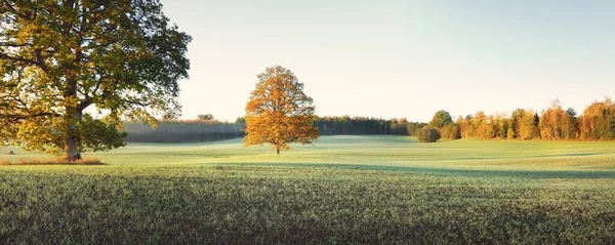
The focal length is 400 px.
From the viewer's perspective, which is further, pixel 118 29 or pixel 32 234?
pixel 118 29

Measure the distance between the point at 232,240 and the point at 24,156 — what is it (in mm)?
43624

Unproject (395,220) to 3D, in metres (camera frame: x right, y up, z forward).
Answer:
(1.64, -1.84, 7.55)

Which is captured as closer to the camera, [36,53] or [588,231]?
[588,231]

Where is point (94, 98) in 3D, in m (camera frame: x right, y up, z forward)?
(-10.48, 1.16, 19.84)

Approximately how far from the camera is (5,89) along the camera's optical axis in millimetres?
20703

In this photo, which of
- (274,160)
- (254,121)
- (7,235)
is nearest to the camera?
(7,235)

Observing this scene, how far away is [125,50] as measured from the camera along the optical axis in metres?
20.8

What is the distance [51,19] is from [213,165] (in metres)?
10.1

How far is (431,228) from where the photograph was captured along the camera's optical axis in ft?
23.5

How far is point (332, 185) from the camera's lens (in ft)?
42.8

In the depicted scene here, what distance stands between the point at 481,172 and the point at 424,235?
60.4 ft

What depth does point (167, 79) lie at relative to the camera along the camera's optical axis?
73.5 ft

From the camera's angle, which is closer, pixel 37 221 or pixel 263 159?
pixel 37 221

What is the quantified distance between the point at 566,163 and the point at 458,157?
15417mm

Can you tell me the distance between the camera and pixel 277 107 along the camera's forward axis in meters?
40.6

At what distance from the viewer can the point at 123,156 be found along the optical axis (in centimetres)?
4231

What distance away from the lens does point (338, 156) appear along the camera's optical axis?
1622 inches

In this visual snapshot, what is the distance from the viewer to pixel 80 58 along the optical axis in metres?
20.4

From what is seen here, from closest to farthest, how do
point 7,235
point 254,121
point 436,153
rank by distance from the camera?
point 7,235 → point 254,121 → point 436,153

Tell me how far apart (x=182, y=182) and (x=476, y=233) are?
28.4 ft

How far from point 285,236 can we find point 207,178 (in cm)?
799

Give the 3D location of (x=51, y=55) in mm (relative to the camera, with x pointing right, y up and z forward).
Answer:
(-12561, 3272, 19781)
